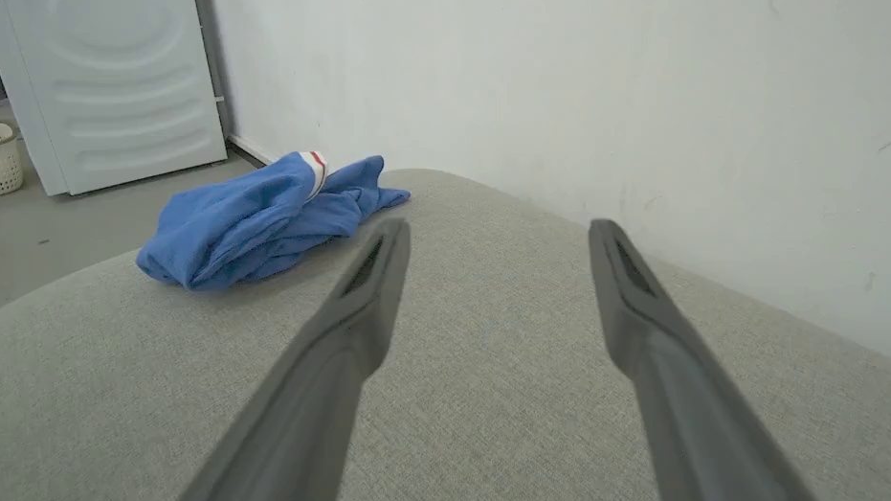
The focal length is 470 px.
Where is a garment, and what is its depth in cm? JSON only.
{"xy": [260, 223], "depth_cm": 34.2}
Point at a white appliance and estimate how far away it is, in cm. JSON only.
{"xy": [82, 12], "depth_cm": 118.2}
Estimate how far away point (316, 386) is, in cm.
6.9
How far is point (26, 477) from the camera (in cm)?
23.0
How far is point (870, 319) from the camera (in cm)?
43.8
